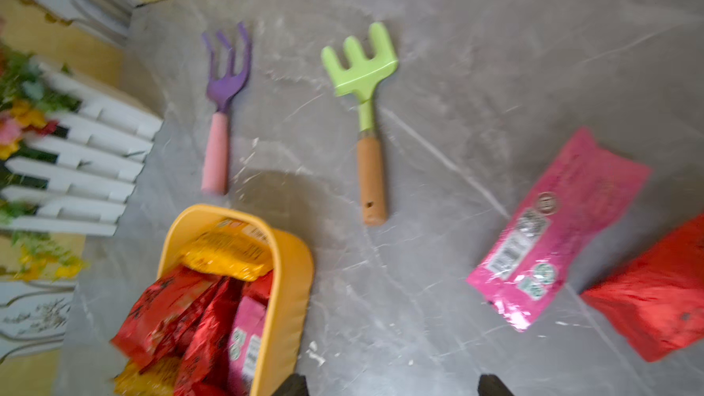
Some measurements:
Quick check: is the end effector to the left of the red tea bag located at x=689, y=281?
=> yes
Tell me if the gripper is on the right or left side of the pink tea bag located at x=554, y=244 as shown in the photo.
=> left
